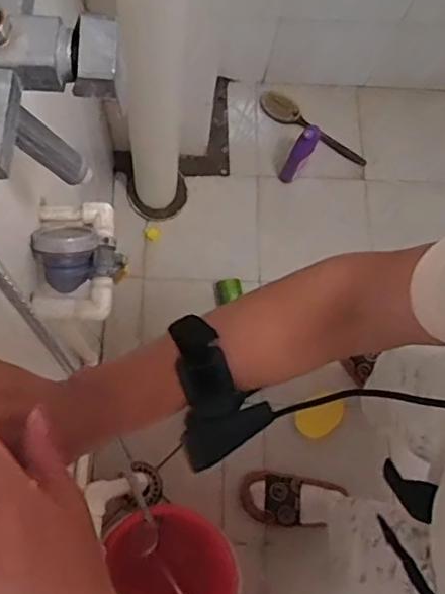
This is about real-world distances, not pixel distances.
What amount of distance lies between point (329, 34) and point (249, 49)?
22.8 cm

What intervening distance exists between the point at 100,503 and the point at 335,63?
1.363m

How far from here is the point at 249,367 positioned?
1.487 ft

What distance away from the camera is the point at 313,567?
1362 mm

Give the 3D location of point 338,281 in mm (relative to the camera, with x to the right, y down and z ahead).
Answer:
(84, -13, 425)

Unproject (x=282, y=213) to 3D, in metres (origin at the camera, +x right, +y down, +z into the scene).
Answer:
(0.175, -0.250, 1.674)

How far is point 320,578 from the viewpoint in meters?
1.357

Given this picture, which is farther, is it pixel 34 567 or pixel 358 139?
pixel 358 139

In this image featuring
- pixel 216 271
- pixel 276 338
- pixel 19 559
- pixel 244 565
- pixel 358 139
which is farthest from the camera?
pixel 358 139

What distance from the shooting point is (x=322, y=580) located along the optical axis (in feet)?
4.451

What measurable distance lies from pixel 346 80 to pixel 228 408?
5.201ft

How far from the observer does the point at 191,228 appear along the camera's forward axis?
1.520 m

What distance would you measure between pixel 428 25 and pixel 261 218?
0.722 m

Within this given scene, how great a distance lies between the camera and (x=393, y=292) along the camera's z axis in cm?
41.5

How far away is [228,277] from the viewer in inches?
60.25

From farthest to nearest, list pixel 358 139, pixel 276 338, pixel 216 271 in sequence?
pixel 358 139
pixel 216 271
pixel 276 338

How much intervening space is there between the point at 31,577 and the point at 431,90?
188.9 centimetres

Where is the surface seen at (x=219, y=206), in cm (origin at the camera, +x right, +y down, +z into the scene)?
(-0.7, -25.0, 155.8)

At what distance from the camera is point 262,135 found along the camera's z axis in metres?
1.750

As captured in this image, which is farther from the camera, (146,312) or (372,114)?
(372,114)

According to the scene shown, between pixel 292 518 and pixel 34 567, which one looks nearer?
pixel 34 567

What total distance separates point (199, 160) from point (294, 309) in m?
1.214

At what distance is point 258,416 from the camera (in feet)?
1.504
